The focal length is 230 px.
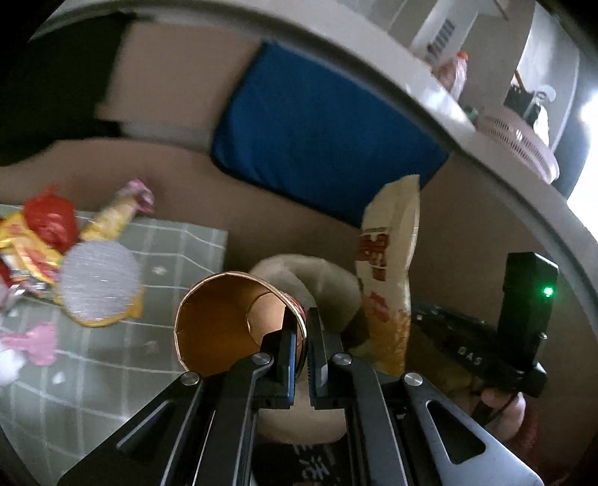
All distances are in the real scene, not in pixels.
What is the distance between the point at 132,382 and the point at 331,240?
1.279ft

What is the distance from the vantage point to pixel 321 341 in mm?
97

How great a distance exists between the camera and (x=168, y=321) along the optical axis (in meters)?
0.200

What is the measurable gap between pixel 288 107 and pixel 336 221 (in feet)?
0.728

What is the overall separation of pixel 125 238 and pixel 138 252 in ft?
0.103

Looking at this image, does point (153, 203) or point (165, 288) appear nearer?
point (165, 288)

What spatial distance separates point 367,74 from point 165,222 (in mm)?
348

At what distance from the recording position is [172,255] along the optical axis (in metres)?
0.259

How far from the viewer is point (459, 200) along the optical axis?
0.360 meters

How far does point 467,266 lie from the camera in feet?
1.124

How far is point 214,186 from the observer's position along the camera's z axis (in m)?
0.289

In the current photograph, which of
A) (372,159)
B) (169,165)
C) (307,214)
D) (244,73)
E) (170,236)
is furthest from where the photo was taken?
(307,214)

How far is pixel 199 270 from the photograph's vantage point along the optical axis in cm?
26.8

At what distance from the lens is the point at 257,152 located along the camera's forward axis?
0.264m

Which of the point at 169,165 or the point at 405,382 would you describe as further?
the point at 169,165

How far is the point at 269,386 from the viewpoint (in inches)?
2.75

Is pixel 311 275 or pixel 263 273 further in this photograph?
pixel 311 275

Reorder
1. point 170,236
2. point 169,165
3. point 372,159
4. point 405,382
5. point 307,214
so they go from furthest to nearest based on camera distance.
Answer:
point 307,214
point 372,159
point 170,236
point 169,165
point 405,382

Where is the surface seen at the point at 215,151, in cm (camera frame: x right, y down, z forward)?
(-10.1, -12.2, 24.4)

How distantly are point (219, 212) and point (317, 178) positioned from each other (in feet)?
0.499

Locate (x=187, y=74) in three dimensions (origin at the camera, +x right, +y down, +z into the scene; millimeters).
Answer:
(-123, -195, 172)

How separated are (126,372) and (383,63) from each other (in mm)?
423

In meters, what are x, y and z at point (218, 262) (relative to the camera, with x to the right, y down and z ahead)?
(-0.112, 0.013, 0.305)
